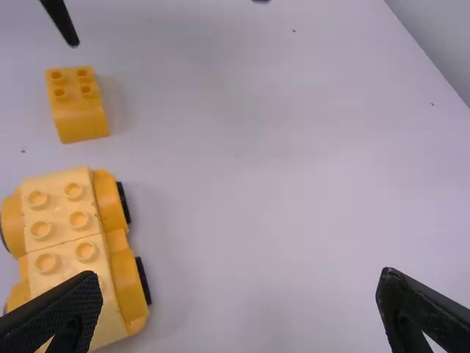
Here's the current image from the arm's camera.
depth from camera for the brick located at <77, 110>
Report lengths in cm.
The brick located at <77, 110> sits about 19.0cm away.
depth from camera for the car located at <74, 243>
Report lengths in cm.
The car located at <74, 243> sits about 13.3cm away.
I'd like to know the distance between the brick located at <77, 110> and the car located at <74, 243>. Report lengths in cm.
Approximately 9.9cm.
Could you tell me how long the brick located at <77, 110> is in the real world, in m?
About 0.054m.
